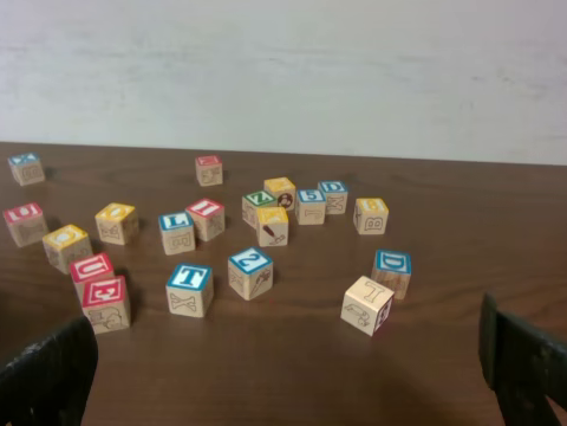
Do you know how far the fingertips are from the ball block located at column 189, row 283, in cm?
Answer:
roughly 22.7 cm
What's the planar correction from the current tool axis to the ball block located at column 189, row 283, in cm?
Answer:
left: 7.8 cm, down: 10.9 cm
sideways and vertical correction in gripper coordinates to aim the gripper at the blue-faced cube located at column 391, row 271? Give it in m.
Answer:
right: 0.092 m, down: 0.116 m
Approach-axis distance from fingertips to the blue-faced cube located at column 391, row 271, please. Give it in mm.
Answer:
roughly 212 mm
